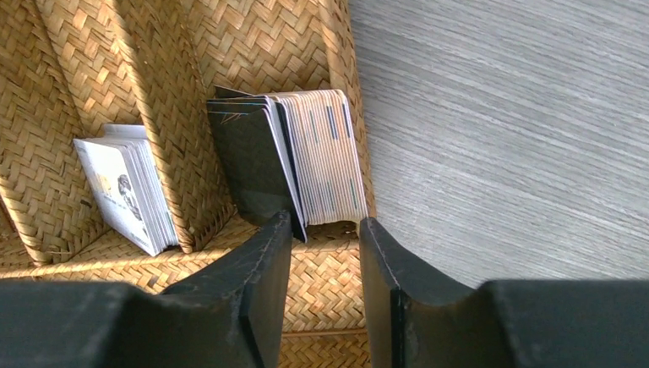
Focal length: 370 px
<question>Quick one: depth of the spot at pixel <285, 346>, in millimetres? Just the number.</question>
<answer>243</answer>
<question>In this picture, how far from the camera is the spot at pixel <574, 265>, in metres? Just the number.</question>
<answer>0.218</answer>
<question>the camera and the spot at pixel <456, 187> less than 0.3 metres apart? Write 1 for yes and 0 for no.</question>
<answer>1</answer>
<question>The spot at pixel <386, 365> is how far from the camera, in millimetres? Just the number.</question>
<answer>73</answer>
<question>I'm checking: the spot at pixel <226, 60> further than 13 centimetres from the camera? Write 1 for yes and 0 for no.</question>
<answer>1</answer>
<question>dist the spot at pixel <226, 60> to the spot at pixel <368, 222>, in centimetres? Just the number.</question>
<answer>12.8</answer>
